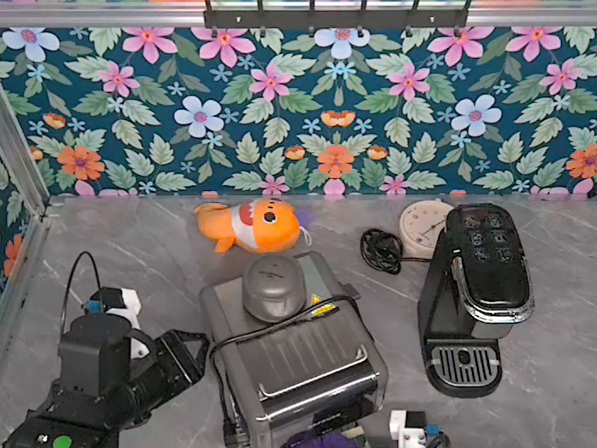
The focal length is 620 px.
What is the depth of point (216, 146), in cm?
117.4
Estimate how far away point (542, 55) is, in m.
1.028
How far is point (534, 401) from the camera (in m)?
0.955
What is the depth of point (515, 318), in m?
0.804
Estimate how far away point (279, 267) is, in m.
0.714
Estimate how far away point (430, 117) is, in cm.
112.8
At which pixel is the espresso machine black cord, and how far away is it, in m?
(355, 311), 0.761 m
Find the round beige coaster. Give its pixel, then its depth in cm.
(421, 223), 115.4 cm
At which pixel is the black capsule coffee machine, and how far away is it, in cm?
(475, 280), 82.0 cm
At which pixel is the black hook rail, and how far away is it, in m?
(259, 19), 0.935 m
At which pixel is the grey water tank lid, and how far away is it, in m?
(274, 284), 0.705 m
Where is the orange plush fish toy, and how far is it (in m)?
(264, 226), 1.069 m
